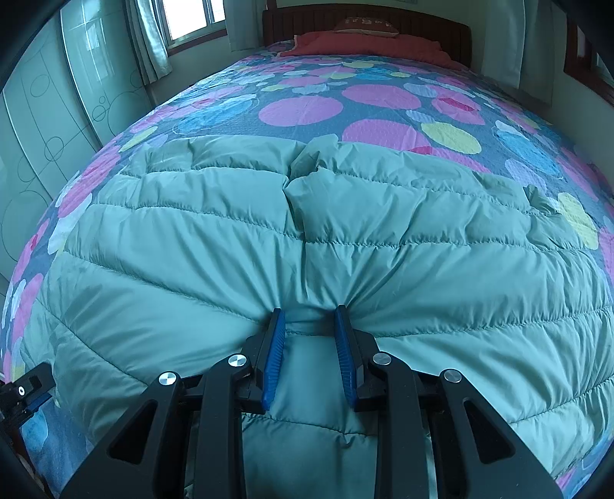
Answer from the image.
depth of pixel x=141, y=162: 17 centimeters
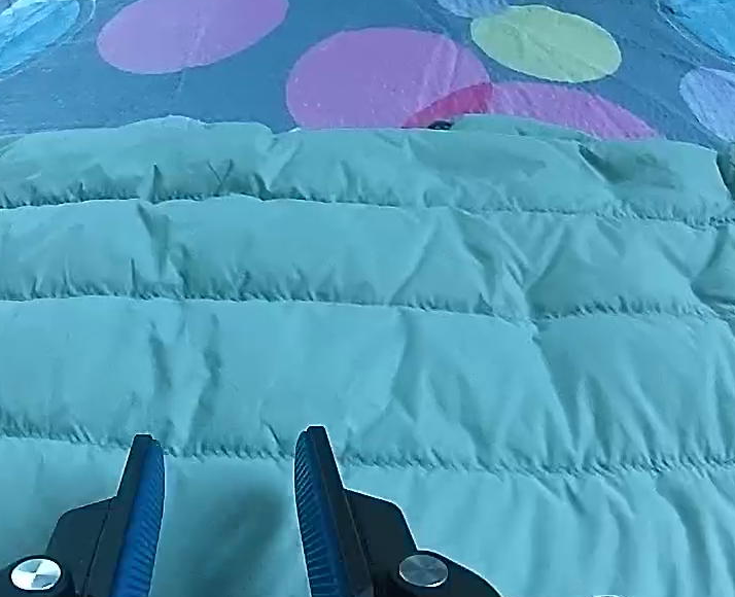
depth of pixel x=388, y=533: 9 centimeters
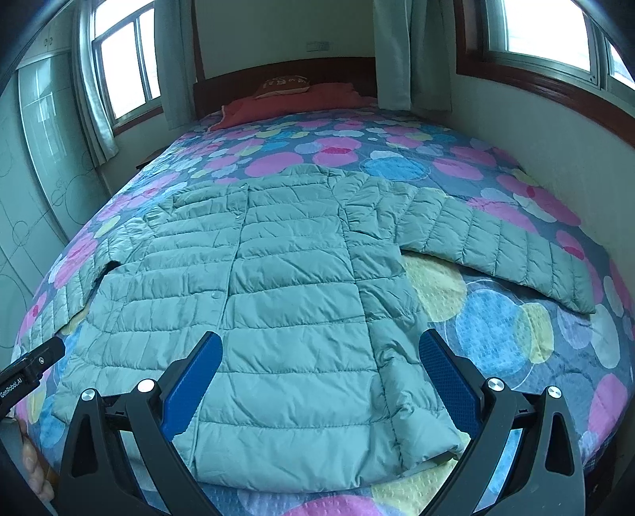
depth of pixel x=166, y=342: 21 centimeters
